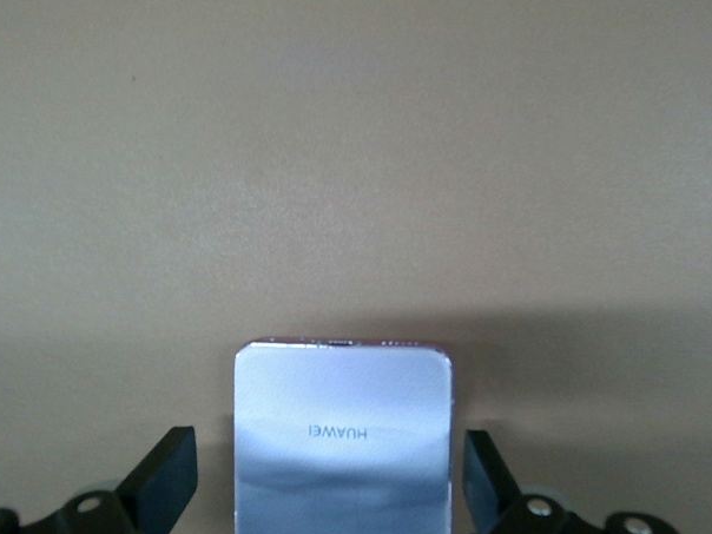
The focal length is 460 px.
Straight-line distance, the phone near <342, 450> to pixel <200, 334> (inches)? It's about 3 in.
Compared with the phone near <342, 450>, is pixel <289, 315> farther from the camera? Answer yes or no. Yes.
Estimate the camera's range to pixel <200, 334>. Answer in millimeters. Pixel <200, 334> sits about 173 mm away.
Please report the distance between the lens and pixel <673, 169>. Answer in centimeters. It's roughly 15 cm from the lens.
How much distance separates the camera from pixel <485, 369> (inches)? About 6 in from the camera.
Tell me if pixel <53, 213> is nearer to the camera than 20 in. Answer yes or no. Yes.
